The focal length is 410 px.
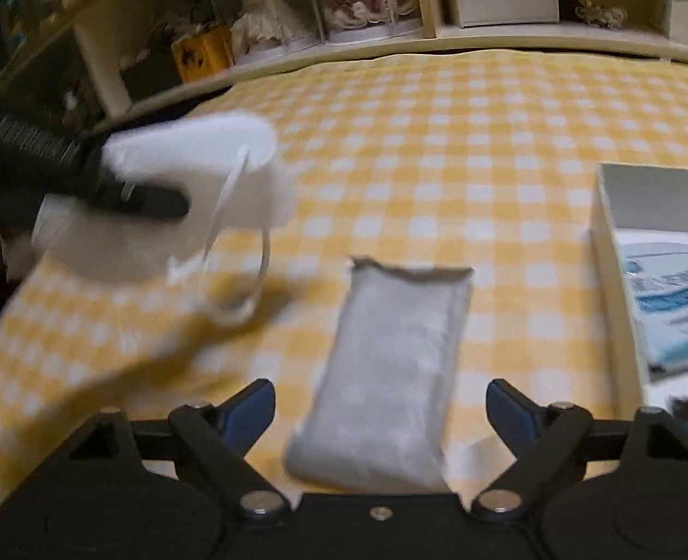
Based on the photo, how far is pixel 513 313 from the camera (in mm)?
217

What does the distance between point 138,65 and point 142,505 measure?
3.070 feet

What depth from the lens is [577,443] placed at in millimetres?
68

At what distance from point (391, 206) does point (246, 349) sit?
14.8 cm

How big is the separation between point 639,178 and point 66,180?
11.83 inches

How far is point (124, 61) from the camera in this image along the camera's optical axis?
73.4 centimetres

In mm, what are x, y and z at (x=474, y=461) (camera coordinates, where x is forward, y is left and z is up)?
(165, -58, -83)

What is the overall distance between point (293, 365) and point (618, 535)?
20.2 centimetres

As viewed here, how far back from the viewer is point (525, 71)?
15.99 inches

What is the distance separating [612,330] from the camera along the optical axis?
178 millimetres

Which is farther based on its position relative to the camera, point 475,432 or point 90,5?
point 90,5

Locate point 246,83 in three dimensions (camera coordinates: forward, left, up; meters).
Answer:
(0.614, 0.170, 0.328)

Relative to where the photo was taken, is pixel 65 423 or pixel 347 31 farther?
pixel 347 31

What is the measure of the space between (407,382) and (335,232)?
0.135m

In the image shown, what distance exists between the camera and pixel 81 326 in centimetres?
29.1

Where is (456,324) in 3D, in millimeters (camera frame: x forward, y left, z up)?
(220, -63, -25)

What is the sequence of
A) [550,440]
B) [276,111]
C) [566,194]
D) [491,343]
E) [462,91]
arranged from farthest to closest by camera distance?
1. [276,111]
2. [462,91]
3. [566,194]
4. [491,343]
5. [550,440]

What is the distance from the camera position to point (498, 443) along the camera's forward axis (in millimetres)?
168

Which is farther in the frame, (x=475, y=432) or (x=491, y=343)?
(x=491, y=343)

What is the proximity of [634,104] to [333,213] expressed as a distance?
1.141 ft

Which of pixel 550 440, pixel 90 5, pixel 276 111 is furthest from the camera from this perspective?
pixel 90 5

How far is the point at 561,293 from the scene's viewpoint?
21.6 centimetres

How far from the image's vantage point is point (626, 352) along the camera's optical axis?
145 millimetres
